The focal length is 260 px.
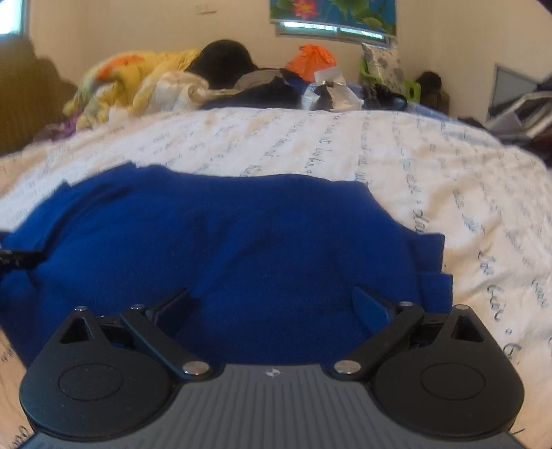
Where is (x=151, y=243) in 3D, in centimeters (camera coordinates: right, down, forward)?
(-9.2, 0.9, 17.9)

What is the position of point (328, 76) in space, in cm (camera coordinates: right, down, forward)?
(17.2, -48.3, 68.8)

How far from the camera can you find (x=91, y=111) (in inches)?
28.15

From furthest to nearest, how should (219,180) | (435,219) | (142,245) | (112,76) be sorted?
(112,76) > (219,180) > (435,219) > (142,245)

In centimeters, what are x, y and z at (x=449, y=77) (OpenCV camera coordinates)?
(178.2, -155.6, 179.0)

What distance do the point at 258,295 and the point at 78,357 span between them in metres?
0.093

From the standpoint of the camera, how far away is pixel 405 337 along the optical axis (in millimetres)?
70

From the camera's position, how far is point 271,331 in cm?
11.5

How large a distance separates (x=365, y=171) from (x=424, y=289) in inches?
8.39

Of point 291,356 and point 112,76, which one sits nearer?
point 291,356

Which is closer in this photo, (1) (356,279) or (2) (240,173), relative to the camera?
(1) (356,279)

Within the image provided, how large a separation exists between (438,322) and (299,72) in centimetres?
148.2

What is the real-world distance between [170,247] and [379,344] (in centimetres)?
15.3

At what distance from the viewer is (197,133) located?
1.518 feet

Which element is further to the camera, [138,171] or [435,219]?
[138,171]

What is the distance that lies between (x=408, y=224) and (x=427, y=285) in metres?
0.109

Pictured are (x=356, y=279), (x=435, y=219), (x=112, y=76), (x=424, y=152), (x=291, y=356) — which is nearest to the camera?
(x=291, y=356)

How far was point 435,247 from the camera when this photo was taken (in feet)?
0.519

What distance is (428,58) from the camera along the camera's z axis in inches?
75.17

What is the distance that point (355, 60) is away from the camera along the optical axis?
1.917m

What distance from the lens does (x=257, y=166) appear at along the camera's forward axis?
0.319m

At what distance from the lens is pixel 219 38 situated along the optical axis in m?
1.649

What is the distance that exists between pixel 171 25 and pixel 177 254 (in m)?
2.286
